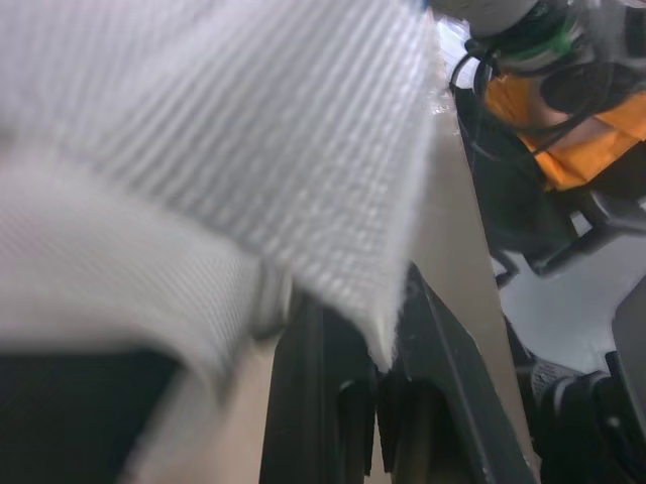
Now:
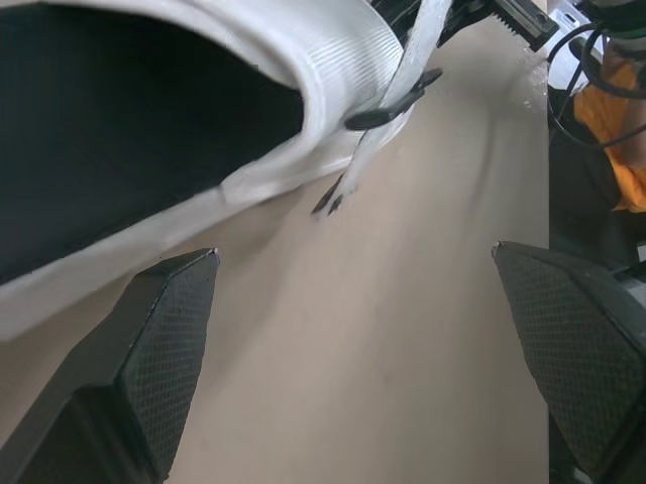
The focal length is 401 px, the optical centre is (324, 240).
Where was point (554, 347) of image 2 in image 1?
on the gripper
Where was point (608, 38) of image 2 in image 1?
[499, 63]
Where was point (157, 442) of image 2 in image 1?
on the gripper
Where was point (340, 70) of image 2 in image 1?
moved
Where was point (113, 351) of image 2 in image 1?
on the gripper
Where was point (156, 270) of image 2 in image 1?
on the gripper
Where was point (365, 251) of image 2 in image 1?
hidden
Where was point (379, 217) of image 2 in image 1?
hidden
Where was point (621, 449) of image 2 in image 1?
on the gripper
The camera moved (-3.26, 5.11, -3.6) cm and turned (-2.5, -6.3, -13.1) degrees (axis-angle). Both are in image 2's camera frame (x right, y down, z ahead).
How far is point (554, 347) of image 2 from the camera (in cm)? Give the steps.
Same point in image 1: it moves with the camera, so can't triangulate
Depth by eye: about 7.6 cm
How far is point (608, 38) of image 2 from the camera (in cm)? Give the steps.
Same point in image 1: (499, 63)
Lens distortion: small
Without the rotation = (499, 63) rotated by (2.5, 6.3, 13.1) degrees = (600, 83)
Shift in y = 83 - 38 = 45 px
Pixels from centre = 83 - 240 = -157 px
Depth = (focal length * move down - pixels from centre * move ahead) / shift = (401 * 5.11 - (-157) * (-3.6)) / 45 = (2049.11 - 565.2) / 45 = 1483.91 / 45 = 33.0 cm
